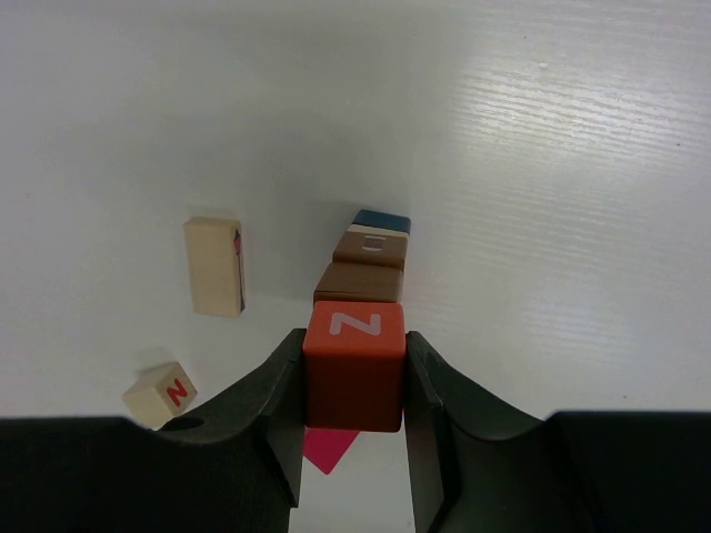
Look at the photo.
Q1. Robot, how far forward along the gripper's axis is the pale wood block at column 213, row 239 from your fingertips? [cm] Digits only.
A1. 10.0

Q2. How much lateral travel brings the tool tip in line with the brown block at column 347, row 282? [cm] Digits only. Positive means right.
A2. -0.3

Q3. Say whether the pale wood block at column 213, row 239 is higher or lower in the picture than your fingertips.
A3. higher

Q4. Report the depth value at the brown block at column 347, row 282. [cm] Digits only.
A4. 15.9

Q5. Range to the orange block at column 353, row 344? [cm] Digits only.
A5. 12.2

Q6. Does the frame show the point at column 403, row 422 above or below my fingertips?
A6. below

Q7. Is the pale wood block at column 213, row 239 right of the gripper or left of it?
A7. left

